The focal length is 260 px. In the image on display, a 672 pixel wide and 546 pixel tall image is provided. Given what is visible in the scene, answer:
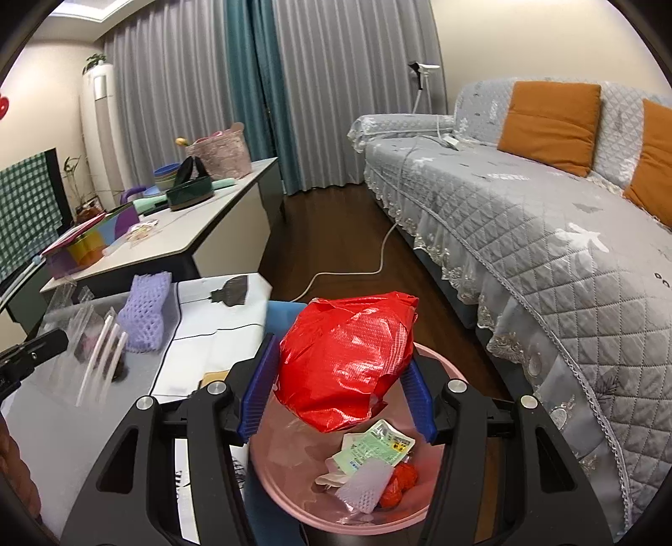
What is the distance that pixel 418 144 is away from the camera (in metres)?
1.03

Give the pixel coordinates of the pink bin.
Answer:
[294, 496]

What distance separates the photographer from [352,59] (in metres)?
1.54

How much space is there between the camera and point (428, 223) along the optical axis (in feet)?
2.31

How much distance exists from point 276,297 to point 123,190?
5.852 feet

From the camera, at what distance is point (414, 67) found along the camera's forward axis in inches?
56.97

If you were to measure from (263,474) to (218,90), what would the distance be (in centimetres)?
234.8

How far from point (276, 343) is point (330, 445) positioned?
1.352ft

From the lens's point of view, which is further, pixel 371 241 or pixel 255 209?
pixel 371 241

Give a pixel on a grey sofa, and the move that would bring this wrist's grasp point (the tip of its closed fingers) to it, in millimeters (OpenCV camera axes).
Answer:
(545, 235), offset (297, -93, 145)

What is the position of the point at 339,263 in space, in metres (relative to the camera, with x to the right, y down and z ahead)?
(0.017, -0.051, 1.043)

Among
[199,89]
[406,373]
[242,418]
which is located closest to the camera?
[242,418]

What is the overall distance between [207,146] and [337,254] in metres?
0.69

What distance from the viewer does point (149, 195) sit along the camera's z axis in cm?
75.4

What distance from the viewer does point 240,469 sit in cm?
15.7

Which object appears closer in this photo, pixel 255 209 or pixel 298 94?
pixel 255 209

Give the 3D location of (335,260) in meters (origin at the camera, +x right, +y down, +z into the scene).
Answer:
(-0.002, -0.064, 1.070)

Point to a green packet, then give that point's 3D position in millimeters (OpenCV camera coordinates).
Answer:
[374, 450], at (66, 300, 365)

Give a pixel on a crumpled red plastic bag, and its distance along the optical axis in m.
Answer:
[349,361], 0.092 m

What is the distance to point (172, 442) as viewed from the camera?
0.203ft

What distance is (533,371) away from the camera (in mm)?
321
